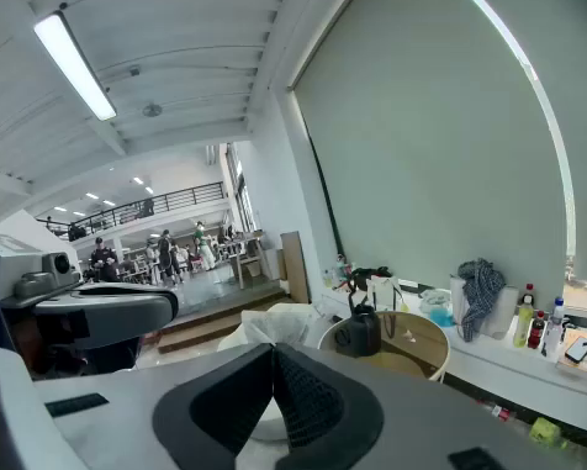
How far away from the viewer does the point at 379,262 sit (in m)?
1.45

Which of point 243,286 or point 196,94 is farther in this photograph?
point 243,286

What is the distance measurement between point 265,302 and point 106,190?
6.28m

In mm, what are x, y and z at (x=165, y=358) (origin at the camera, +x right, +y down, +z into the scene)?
(-1404, 1353, 1527)

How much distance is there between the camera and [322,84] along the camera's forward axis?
1.46 meters

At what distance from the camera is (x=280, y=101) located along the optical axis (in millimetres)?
1810

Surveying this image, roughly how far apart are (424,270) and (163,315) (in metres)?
1.36

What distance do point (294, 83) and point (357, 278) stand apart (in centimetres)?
208.0

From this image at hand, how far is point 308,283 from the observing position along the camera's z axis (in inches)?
86.10

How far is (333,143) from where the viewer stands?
1598 mm

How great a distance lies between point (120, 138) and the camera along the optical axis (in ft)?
5.80

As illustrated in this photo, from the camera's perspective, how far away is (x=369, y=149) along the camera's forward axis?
50.42 inches

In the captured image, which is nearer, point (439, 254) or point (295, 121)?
point (439, 254)

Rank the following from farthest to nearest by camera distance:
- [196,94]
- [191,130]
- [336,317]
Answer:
[191,130], [196,94], [336,317]

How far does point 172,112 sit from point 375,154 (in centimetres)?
238.2

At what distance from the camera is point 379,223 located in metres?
1.37

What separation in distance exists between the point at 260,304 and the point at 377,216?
1.89m

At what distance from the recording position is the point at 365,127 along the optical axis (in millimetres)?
1244

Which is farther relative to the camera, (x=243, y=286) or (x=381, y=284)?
(x=243, y=286)

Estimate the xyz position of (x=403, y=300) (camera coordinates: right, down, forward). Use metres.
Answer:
(0.767, 0.430, 1.156)

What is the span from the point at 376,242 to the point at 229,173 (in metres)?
5.17

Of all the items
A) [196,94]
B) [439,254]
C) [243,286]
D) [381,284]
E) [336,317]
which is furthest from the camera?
[243,286]

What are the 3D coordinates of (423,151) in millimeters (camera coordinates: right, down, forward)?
(733, -481, 926)
